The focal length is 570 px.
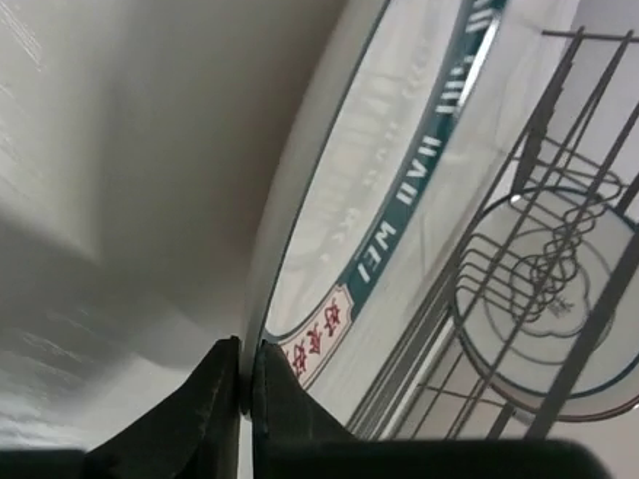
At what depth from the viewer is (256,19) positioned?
0.113 metres

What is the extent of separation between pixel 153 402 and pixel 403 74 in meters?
0.126

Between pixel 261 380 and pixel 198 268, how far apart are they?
0.037 meters

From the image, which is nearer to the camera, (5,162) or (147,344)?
(5,162)

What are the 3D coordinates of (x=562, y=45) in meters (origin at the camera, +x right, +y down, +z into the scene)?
(0.182, -0.145, 0.456)

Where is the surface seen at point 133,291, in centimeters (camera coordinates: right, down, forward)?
(-3.9, 1.1, 11.7)

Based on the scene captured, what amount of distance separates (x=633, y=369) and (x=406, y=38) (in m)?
0.421

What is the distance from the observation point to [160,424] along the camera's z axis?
0.278 ft

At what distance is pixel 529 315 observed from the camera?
0.494 m

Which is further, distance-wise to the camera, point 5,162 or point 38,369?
point 38,369

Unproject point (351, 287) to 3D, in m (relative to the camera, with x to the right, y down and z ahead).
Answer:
(0.012, 0.019, 0.222)

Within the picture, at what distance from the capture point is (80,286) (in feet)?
0.336

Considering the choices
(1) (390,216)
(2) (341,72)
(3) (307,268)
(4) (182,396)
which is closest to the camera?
(4) (182,396)

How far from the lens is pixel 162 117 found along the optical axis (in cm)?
10.1

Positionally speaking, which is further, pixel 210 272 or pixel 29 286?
pixel 210 272

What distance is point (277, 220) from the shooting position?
0.125 m

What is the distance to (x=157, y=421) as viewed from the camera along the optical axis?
0.284ft

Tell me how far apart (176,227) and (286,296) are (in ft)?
0.222

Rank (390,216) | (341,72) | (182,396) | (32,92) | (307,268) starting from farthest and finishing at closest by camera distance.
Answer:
1. (390,216)
2. (307,268)
3. (341,72)
4. (182,396)
5. (32,92)

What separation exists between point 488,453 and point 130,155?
0.270ft

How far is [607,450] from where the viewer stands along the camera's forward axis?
108.0cm

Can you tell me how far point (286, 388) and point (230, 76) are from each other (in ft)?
0.200

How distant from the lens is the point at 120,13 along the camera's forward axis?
3.31 inches
